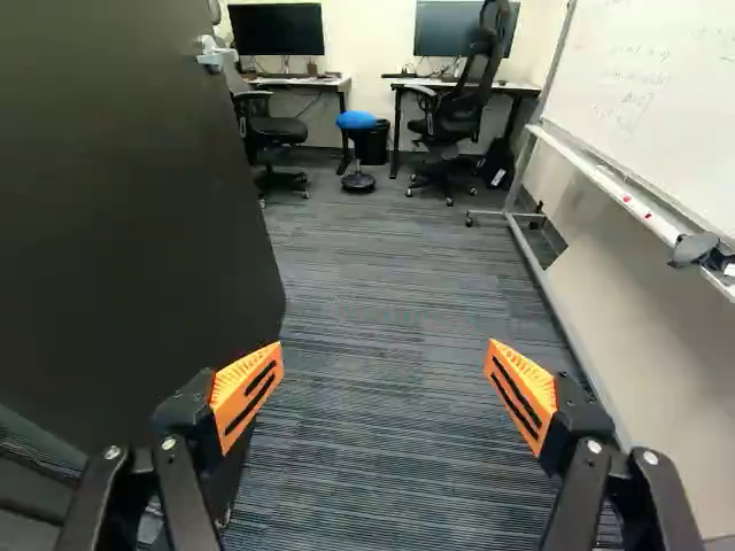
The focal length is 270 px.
In this photo, of pixel (156, 342) and the whiteboard at (654, 96), the one closer to the camera is pixel (156, 342).
The z-distance from the camera to pixel (675, 17) is 740 millimeters.
Along the camera's viewing axis, pixel (278, 207) is 2246 millimeters out.
As far as I can tell, pixel (236, 209) is 842 millimeters from the camera.
Looking through the camera, the blue stool at (357, 121) is about 2095 millimeters away.
